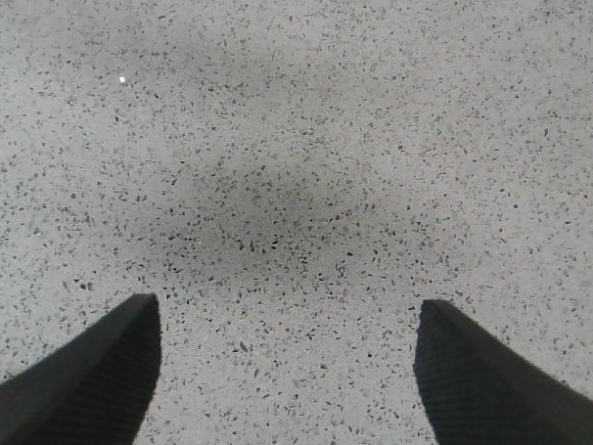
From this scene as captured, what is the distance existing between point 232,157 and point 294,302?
0.086m

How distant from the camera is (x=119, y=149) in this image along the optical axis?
262 millimetres

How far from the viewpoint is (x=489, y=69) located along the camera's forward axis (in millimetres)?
291

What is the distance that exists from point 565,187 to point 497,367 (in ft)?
0.739

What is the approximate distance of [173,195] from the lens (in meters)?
0.257

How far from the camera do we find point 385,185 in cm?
26.7

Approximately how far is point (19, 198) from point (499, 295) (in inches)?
10.04

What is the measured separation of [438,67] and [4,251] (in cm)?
26.0

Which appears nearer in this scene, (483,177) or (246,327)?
(246,327)

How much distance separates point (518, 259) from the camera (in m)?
0.260

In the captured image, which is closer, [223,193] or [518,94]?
[223,193]

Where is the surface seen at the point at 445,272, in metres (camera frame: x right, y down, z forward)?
(0.078, 0.026, 0.255)

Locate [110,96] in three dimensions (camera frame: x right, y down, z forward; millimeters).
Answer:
(-105, -71, 270)

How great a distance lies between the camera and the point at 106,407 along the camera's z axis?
0.284 ft

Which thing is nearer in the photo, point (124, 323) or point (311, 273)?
point (124, 323)

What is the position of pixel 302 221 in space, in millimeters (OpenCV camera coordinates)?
(3, -1, 258)

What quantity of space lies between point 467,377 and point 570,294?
199mm

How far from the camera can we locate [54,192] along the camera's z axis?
9.98 inches

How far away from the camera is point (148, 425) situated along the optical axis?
22.7 cm

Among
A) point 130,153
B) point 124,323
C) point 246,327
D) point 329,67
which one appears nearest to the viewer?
point 124,323

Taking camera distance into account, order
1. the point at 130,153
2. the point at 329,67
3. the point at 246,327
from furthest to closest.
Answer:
the point at 329,67 → the point at 130,153 → the point at 246,327

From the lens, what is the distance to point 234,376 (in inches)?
9.25

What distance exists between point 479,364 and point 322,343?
160 mm
